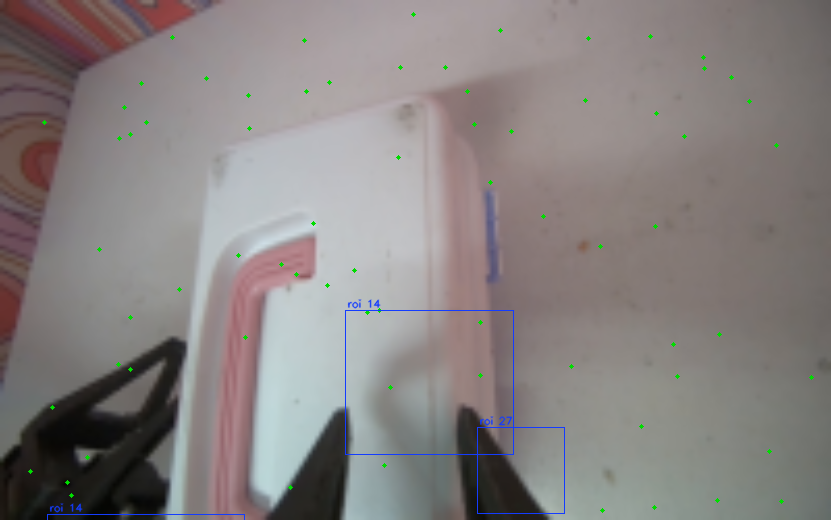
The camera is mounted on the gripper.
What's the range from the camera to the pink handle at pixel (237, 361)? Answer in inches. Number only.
5.5
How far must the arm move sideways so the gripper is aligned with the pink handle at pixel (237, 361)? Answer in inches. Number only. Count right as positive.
-3.0
